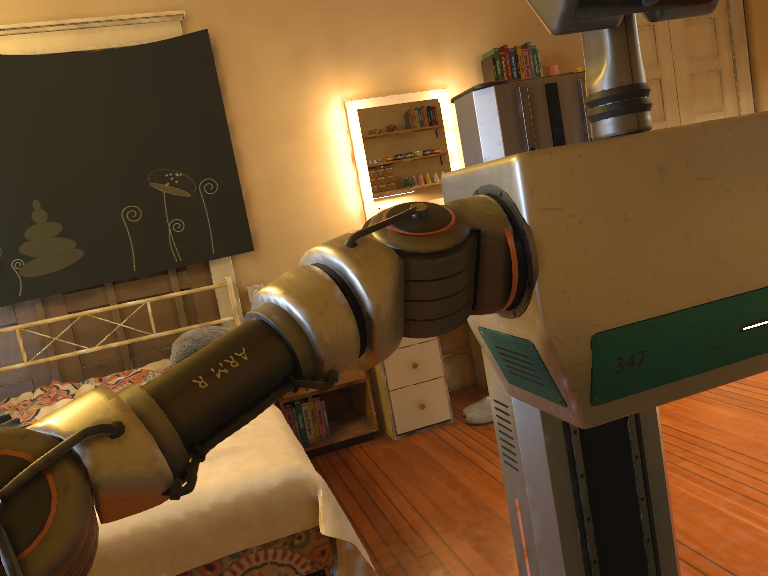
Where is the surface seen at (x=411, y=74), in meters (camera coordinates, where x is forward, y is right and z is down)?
(3.466, 0.151, -1.170)

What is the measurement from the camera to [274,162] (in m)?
3.272

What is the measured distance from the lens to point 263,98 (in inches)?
127.32

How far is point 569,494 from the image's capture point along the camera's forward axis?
81.6 centimetres

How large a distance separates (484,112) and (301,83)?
2.719 meters

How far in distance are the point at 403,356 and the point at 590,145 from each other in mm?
2494

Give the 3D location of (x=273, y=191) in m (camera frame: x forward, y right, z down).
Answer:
(3.280, -0.573, -0.501)

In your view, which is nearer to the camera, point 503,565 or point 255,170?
point 503,565

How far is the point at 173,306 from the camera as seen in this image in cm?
319.7

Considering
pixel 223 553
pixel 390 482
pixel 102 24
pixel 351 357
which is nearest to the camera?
pixel 351 357

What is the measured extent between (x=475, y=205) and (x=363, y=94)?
2985mm

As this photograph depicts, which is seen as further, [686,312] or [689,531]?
[689,531]

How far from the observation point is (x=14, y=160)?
2.870 m

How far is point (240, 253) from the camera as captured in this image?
3211 millimetres

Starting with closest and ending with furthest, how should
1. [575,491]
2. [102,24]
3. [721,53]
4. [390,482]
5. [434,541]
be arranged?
[575,491], [434,541], [390,482], [102,24], [721,53]

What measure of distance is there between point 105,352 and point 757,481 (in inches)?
110.97

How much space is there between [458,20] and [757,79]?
2.130 m

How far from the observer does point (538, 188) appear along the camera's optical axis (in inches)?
21.79

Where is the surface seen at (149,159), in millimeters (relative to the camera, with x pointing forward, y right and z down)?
(3047, -1130, -619)

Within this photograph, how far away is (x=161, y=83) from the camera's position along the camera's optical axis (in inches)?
119.80

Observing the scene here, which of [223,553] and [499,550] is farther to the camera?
[499,550]

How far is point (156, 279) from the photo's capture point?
3.153m

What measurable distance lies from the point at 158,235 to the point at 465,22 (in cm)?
203.7
